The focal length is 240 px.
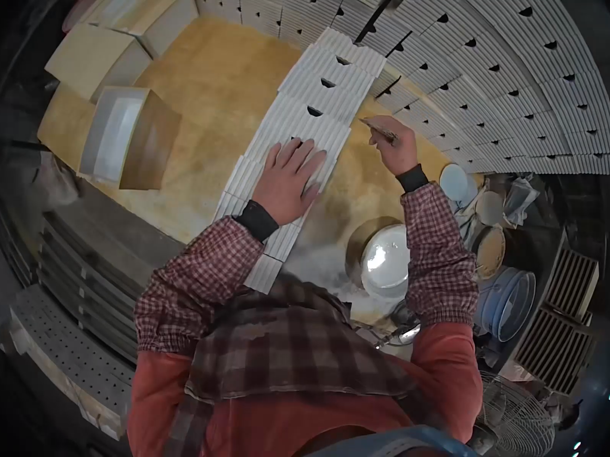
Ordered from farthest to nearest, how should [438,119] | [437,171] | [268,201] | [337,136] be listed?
1. [437,171]
2. [438,119]
3. [337,136]
4. [268,201]

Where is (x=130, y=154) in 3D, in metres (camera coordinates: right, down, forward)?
(-0.320, -0.131, 0.326)

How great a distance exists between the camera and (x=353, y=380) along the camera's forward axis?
196 mm

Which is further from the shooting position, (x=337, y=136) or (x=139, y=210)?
(x=139, y=210)

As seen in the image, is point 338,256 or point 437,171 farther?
point 437,171

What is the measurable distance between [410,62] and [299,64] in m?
0.237

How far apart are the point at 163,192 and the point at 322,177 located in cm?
40.1

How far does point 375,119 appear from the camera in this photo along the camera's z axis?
1.061ft

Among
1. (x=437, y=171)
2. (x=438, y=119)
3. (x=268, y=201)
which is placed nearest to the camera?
(x=268, y=201)

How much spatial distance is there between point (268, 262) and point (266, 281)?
33 mm

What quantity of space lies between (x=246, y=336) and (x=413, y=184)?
0.327 meters

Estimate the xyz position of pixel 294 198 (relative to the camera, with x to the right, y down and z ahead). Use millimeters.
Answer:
(-15, -43, 339)

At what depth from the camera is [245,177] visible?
1.170 ft

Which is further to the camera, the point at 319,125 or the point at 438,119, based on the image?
the point at 438,119

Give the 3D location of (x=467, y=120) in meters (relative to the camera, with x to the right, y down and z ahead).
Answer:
(0.372, -0.247, 0.402)

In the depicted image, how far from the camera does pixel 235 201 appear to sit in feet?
1.175

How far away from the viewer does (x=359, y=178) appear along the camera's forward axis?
0.586 meters

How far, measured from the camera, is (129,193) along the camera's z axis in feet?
1.541

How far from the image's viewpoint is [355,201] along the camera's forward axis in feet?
1.923

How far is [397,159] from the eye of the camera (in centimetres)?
31.8

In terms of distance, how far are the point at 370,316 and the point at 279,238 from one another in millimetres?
413

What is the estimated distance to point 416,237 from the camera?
0.335 meters

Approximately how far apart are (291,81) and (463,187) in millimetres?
598
